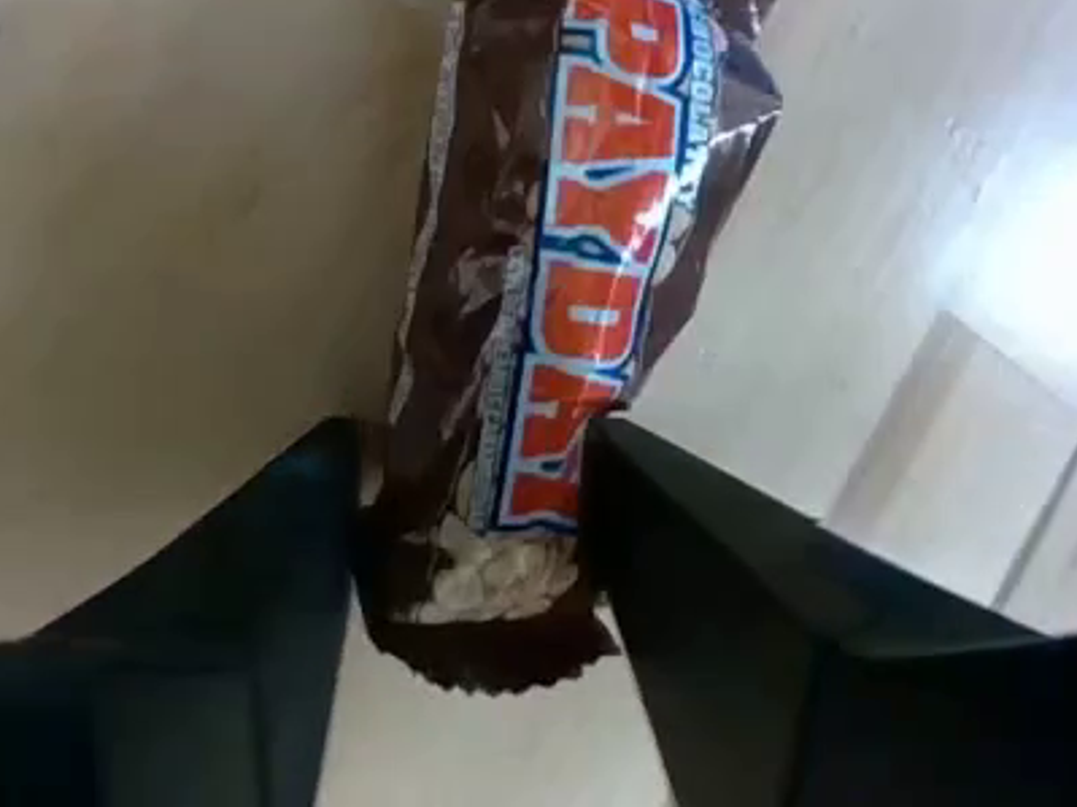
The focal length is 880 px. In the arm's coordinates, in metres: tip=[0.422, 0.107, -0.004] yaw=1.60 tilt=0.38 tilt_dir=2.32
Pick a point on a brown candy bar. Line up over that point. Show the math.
Brown candy bar: at (578, 241)
Where the gripper would land: (498, 474)
Gap right in the image ≈ -0.004 m
Gap up in the image ≈ 0.029 m
Image right, in the arm's axes = (cos(yaw), sin(yaw)) = (cos(1.60), sin(1.60)) = (-0.029, 1.000)
Image up, in the arm's axes = (-sin(yaw), cos(yaw)) = (-1.000, -0.029)
Move = gap right · image right + gap up · image up = -0.004 · (-0.029, 1.000) + 0.029 · (-1.000, -0.029) = (-0.029, -0.005) m
New position = tip + move = (0.422, 0.107) + (-0.029, -0.005) = (0.393, 0.102) m
Distance to move = √((-0.029)² + (-0.005)²) = 0.029 m
Lined up already (within 0.02 m)? 0.029 ≥ 0.02, so no
